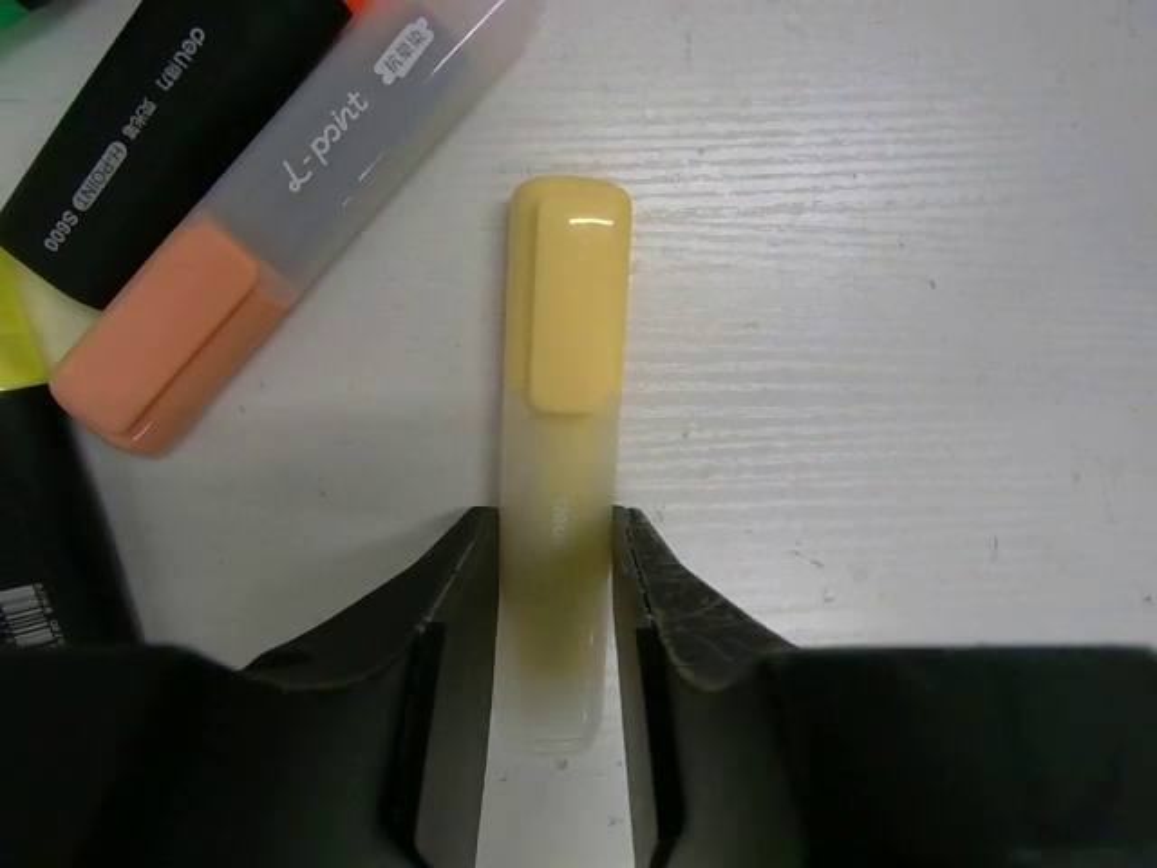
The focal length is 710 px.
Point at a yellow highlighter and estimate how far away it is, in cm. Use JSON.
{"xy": [568, 266], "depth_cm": 13.2}
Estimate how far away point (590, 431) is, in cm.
14.0
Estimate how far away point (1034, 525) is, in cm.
16.6
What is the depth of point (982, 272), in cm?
15.6
